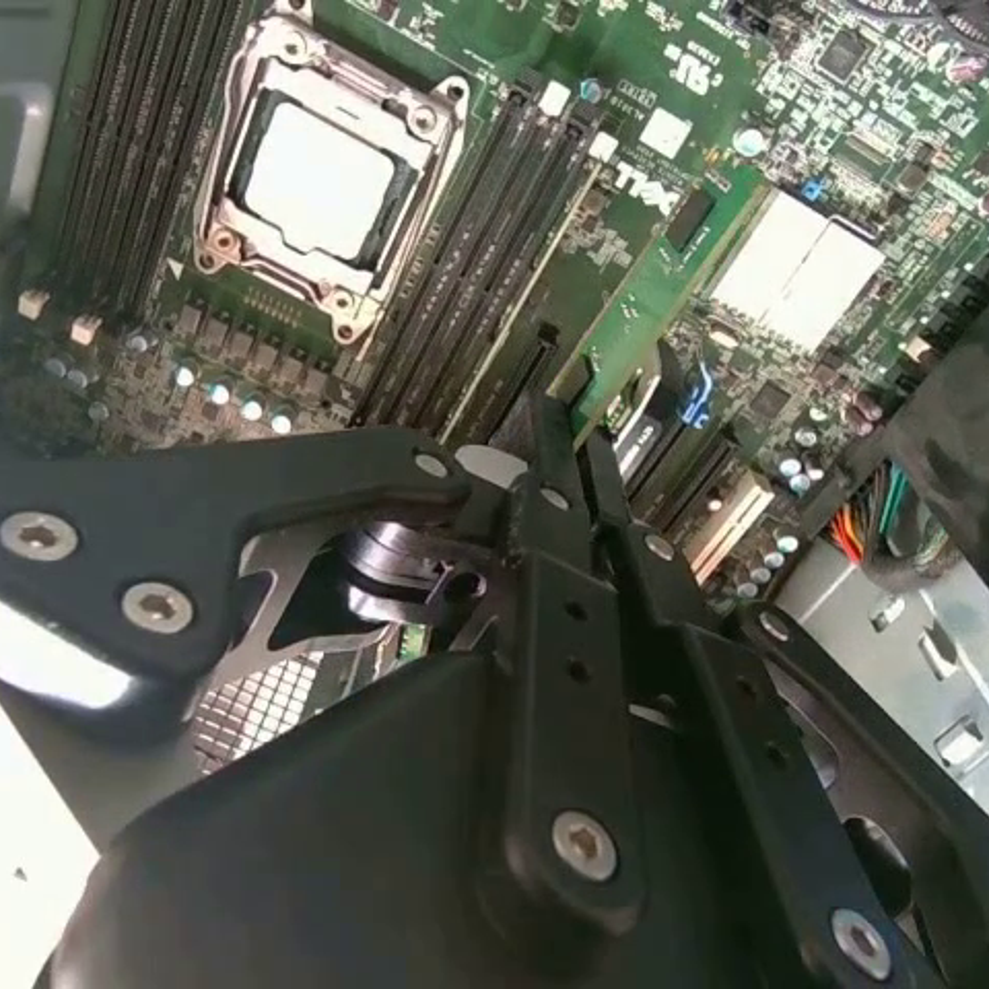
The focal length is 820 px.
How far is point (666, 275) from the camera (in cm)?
15.7
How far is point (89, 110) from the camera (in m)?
0.273
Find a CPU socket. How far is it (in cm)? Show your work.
Location: (332, 155)
Edges: (267, 281), (367, 64)
Size in pixels = √((367 − 267)² + (281 − 64)²) = 239 px
Actual size ≈ 8.2 cm
Distance from the camera = focal length × actual size / size in pixels = 820 × 8.2 / 239 = 28.1 cm
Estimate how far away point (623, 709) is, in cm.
8.3
